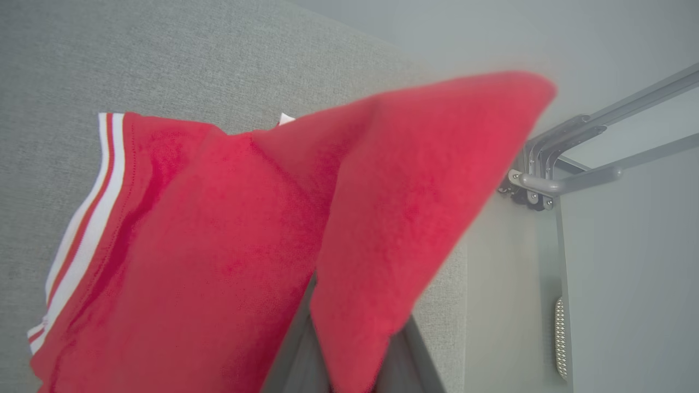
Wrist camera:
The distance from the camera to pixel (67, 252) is 15.6 cm.
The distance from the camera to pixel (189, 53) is 21.2 cm.
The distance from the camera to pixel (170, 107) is 19.6 cm.
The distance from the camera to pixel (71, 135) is 16.8 cm.
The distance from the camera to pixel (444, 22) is 48.7 cm.
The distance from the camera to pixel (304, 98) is 24.2 cm.
